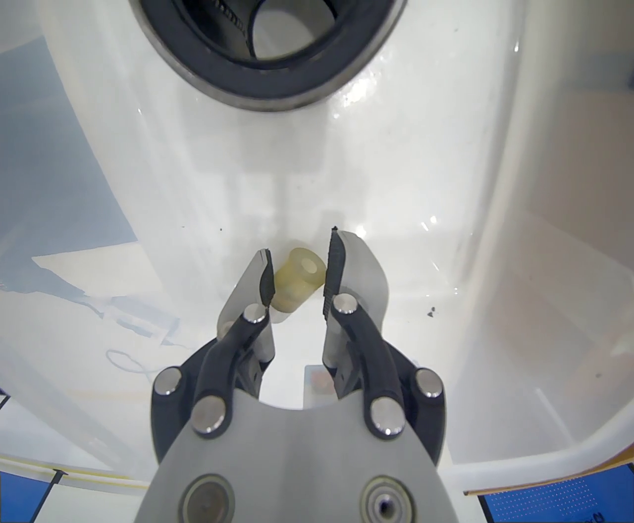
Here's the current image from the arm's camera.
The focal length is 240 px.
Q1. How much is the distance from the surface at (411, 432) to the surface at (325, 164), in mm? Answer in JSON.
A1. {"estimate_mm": 108}

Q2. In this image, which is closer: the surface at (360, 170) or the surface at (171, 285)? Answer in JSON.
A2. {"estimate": "surface at (360, 170)"}

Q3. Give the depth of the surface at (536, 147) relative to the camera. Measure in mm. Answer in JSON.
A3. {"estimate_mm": 99}

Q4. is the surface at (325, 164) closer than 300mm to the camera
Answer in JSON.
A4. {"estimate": true}

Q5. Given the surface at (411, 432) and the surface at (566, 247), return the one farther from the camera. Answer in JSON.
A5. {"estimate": "surface at (566, 247)"}

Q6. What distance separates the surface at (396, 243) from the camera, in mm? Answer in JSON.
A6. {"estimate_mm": 139}

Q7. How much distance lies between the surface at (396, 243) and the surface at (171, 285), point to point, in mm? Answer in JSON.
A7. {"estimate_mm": 152}

